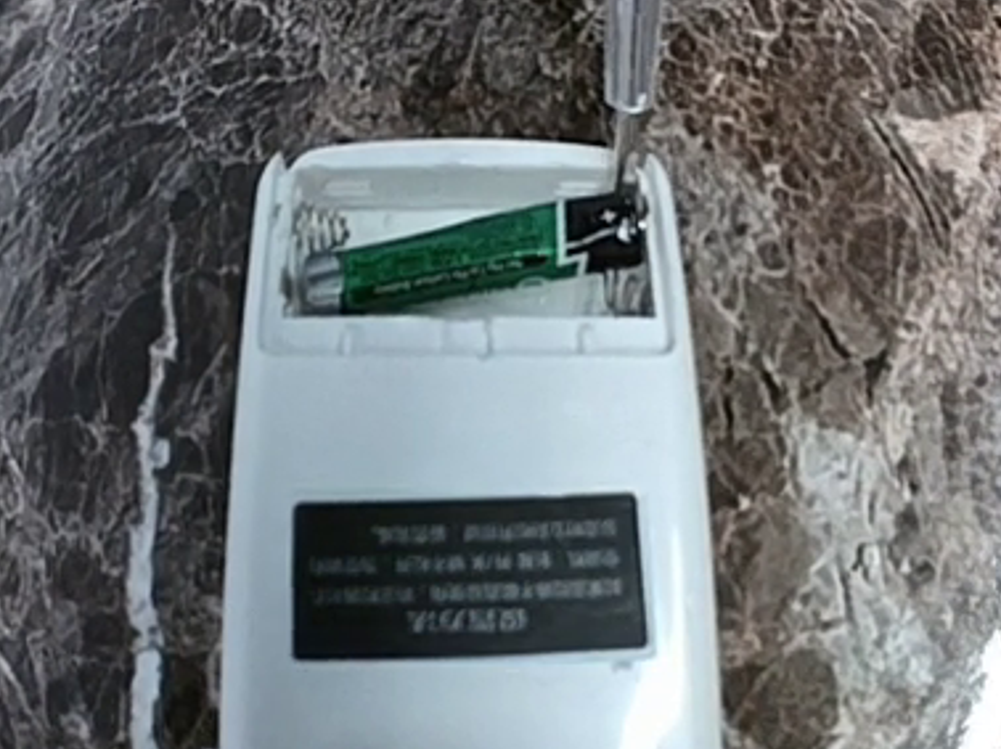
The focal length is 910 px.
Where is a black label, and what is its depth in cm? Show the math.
Pixel: (496, 575)
Edge pixels: (295, 582), (639, 572)
Size in the image = √((639 - 295)² + (582 - 572)²) = 344 px
Physical size ≈ 3.6 cm
Depth = focal length × physical size / size in the image = 910 × 3.6 / 344 = 9.5 cm
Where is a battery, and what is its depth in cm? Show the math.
Pixel: (562, 239)
Edge pixels: (298, 289), (644, 225)
Size in the image = √((644 - 298)² + (289 - 225)²) = 352 px
Physical size ≈ 4.3 cm
Depth = focal length × physical size / size in the image = 910 × 4.3 / 352 = 11.1 cm
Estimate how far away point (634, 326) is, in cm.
10.2
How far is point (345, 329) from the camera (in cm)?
10.2
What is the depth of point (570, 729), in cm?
8.7
